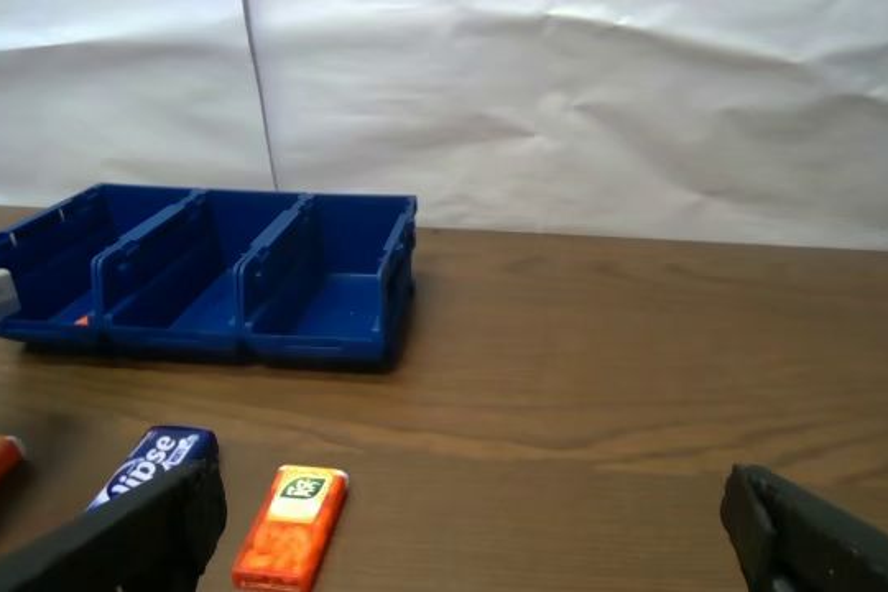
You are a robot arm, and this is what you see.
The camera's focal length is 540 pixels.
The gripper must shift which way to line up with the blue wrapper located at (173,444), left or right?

left

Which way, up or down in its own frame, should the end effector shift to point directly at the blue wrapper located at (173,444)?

down

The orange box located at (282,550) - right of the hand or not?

no

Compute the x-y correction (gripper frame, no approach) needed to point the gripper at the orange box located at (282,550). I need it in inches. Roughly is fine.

4 inches left, 6 inches down

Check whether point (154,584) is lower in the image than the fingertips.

yes

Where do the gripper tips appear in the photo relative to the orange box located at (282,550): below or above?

above

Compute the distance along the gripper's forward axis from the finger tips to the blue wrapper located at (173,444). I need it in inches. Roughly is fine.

6 inches

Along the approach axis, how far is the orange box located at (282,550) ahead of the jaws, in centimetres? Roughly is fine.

9 centimetres

